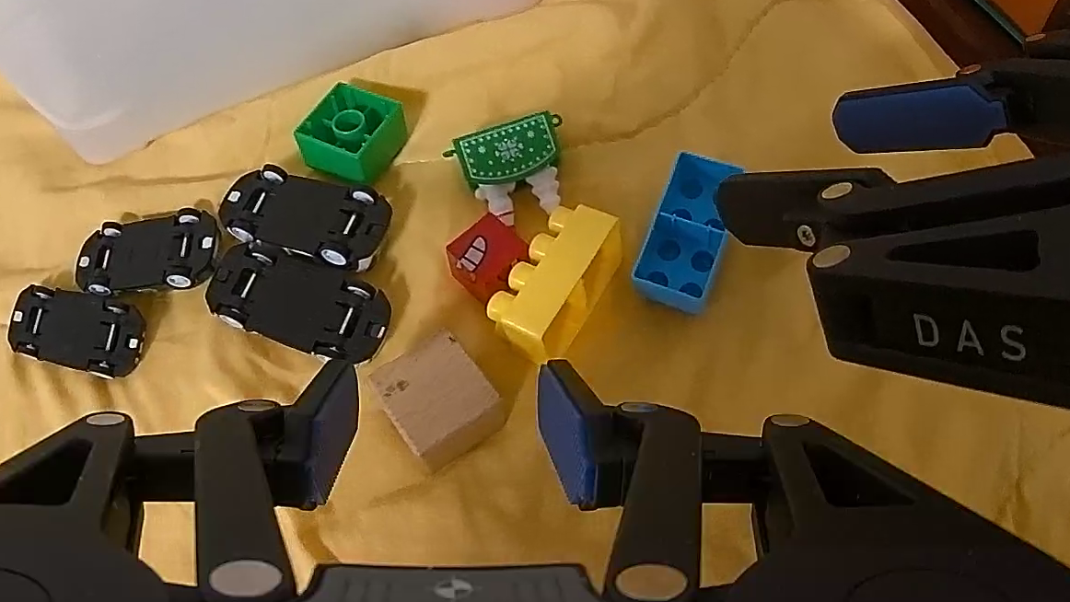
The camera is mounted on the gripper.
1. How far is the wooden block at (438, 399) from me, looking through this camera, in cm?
19.0 cm.
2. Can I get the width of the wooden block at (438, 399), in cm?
2.9 cm.
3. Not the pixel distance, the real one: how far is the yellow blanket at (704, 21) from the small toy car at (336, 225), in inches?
6.8 in.
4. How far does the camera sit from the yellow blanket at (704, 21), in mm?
268 mm.
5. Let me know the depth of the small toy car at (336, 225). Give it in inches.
9.4 in.
